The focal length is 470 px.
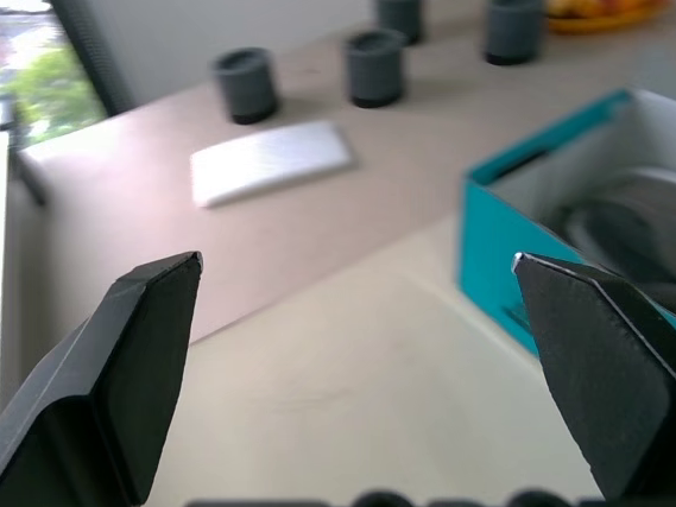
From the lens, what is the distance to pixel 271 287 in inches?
12.54

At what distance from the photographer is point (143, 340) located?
0.231 feet

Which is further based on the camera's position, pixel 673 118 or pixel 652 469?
pixel 673 118

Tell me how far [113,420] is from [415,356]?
0.725ft

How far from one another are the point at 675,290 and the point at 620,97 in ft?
0.39

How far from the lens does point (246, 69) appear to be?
0.45m

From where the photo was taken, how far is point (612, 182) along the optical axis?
0.30m

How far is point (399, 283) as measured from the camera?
30.6 centimetres

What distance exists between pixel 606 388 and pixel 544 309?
2.3cm

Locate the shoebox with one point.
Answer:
(499,239)

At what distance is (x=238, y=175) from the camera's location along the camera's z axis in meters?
0.41

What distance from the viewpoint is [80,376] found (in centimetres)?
6.0

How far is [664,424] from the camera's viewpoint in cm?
6.3

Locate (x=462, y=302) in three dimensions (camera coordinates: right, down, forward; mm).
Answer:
(76, 30, 288)

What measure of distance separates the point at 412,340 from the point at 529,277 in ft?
0.58

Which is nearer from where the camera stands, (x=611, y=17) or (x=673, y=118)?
(x=673, y=118)

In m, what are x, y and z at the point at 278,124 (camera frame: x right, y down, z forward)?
(-0.062, -0.135, 0.484)

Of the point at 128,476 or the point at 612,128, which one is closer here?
the point at 128,476
